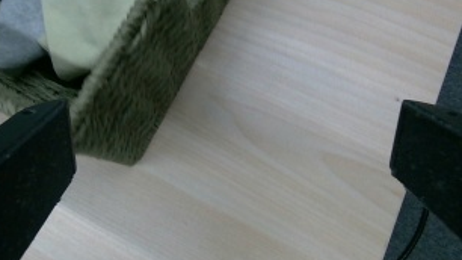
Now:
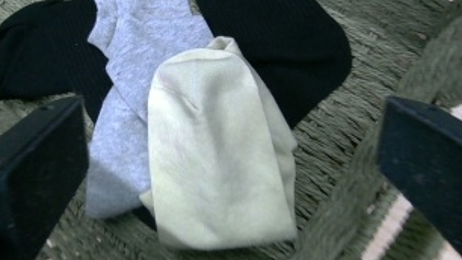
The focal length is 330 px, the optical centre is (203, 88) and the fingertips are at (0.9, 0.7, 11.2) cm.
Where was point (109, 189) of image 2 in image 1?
[13, 43]
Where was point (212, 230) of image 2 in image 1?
[93, 44]
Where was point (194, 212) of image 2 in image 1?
[78, 33]
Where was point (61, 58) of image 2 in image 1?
out of view
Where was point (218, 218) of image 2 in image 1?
[96, 29]
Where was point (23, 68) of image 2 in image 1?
out of view
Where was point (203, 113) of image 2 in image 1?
out of view
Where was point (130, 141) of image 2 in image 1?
[30, 0]
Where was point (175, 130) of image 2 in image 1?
out of view
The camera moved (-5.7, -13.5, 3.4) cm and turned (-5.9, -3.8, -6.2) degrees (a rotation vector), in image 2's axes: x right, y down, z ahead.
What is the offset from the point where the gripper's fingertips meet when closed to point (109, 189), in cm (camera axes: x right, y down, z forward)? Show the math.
In image 1: (13, 43)
Lens distortion: small
Corrected for the turn = (13, 43) rotated by (5.9, 3.8, 6.2) degrees = (45, -9)
Shift in y = -9 - 189 = -198 px
Pixels from centre = -9 - 88 = -97 px
Depth = (focal length * move down - pixels from centre * move ahead) / shift = (330 * (-13.5) - (-97) * 3.4) / (-198) = (-4455 - (-329.8)) / (-198) = -4125.2 / (-198) = 20.8 cm
Right of the camera = (x - centre x) * depth / focal length = (109 - 203) * 20.8 / 330 = -5.9 cm
Down from the camera = (y - centre y) * depth / focal length = (189 - 88) * 20.8 / 330 = 6.4 cm
Offset = (right, down, depth) - fingertips = (-5.9, 6.4, 20.8) - (0.9, 0.7, 11.2) = (-6.8, 5.7, 9.6) cm
Between the fingers? no
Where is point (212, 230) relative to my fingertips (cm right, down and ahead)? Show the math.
In image 1: (93, 44)
Lens distortion: small
Corrected for the turn = (93, 44) rotated by (5.9, 3.8, 6.2) degrees = (122, -1)
Shift in y = -1 - 230 = -231 px
Pixels from centre = -1 - 88 = -89 px
Depth = (focal length * move down - pixels from centre * move ahead) / shift = (330 * (-13.5) - (-89) * 3.4) / (-231) = (-4455 - (-302.6)) / (-231) = -4152.4 / (-231) = 18.0 cm
Right of the camera = (x - centre x) * depth / focal length = (212 - 203) * 18.0 / 330 = 0.5 cm
Down from the camera = (y - centre y) * depth / focal length = (230 - 88) * 18.0 / 330 = 7.7 cm
Offset = (right, down, depth) - fingertips = (0.5, 7.7, 18.0) - (0.9, 0.7, 11.2) = (-0.4, 7.0, 6.8) cm
Between the fingers? no
